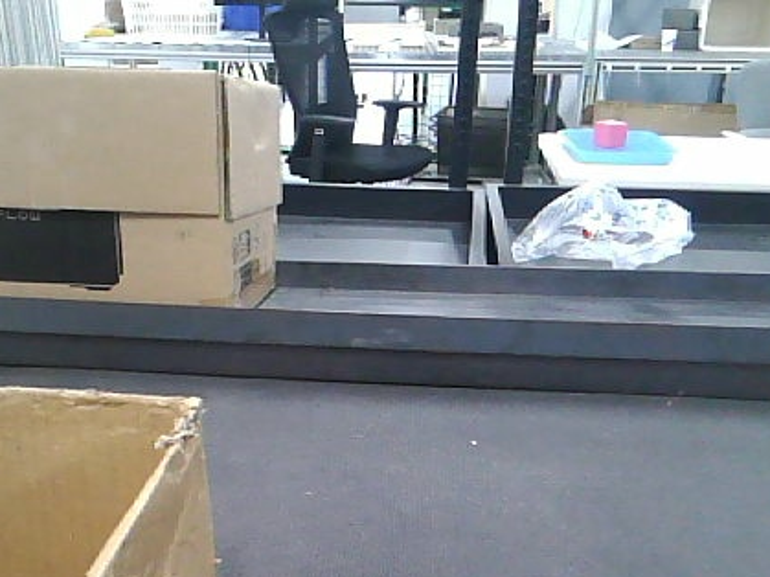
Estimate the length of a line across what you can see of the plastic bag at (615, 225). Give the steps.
Actual span ≈ 27.7 cm
Endpoints: (529, 221), (694, 230)
Apparent span = √((694 − 529)² + (230 − 221)²) = 165 px
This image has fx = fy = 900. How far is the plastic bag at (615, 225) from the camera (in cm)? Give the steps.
Depth = focal length × actual span ÷ apparent span = 900 × 27.7 ÷ 165 = 151.1 cm
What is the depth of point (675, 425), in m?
0.832
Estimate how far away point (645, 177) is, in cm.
190.5
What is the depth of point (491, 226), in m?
1.593
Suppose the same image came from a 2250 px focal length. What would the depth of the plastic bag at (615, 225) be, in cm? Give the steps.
Depth = focal length × actual span ÷ apparent span = 2250 × 27.7 ÷ 165 = 377.7 cm
